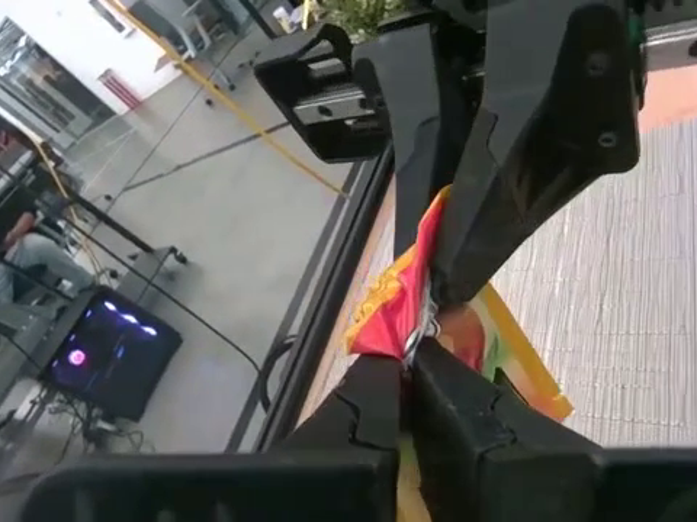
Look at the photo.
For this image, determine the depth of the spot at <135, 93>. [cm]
567.6
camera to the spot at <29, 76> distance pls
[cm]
501.1
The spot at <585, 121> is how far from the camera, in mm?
127
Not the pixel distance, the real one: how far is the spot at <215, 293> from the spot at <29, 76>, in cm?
427.2
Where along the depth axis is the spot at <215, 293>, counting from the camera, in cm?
249.1
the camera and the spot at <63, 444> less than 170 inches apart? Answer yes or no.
yes
